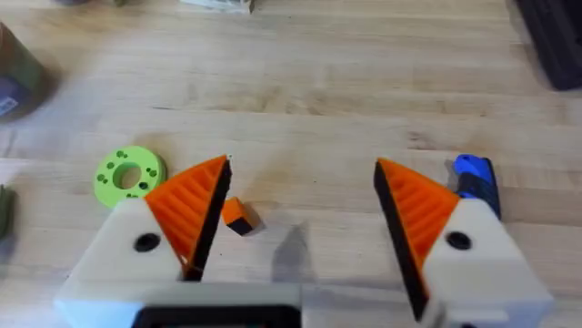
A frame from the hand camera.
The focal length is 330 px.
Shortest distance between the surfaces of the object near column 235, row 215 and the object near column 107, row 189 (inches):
4.3 inches
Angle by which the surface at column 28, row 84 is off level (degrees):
85 deg
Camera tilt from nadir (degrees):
20 deg
